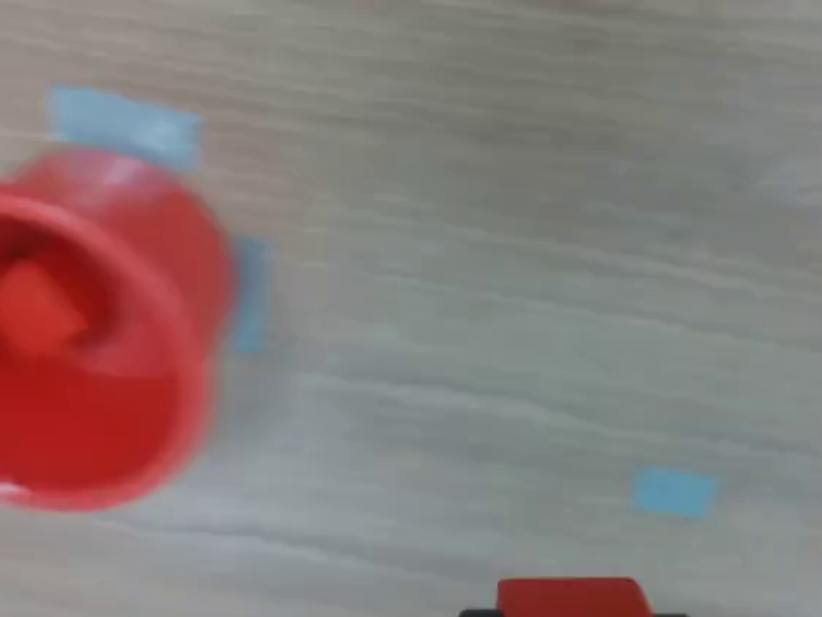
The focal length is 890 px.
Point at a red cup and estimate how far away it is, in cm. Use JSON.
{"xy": [82, 272], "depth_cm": 28.5}
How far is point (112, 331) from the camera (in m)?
0.30
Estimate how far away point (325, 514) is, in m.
0.34
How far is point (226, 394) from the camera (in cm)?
32.1
